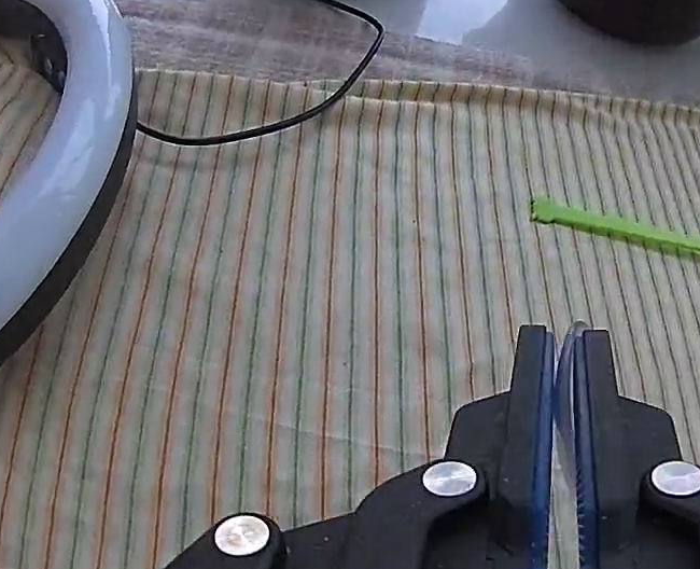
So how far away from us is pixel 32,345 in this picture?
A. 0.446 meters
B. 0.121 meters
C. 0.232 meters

C

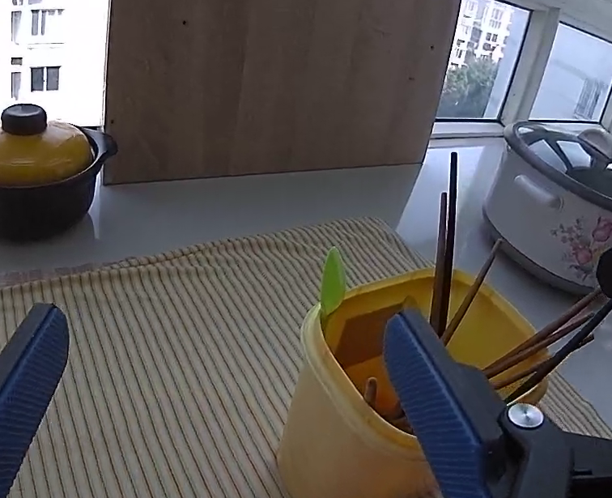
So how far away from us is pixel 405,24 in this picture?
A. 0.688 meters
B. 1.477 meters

A

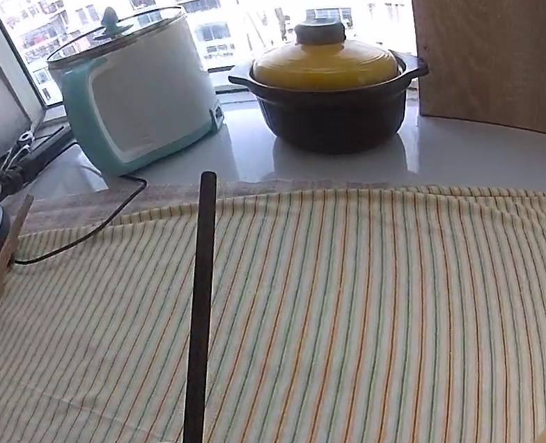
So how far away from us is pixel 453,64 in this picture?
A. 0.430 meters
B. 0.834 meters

A

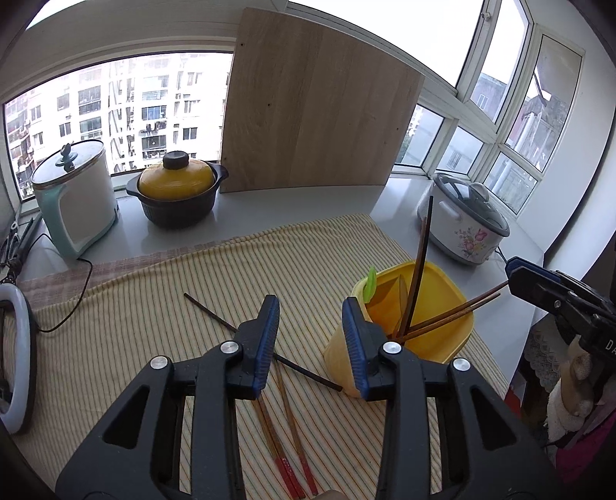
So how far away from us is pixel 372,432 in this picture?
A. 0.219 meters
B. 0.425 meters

A

